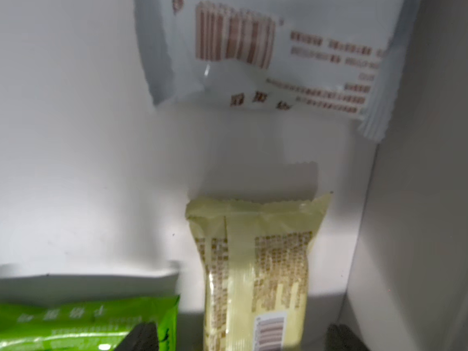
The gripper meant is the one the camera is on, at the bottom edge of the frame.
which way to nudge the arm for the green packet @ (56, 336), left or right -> Left.
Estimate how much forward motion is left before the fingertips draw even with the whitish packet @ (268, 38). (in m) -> 0.018m.
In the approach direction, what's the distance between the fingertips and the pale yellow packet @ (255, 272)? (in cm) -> 1.7cm.
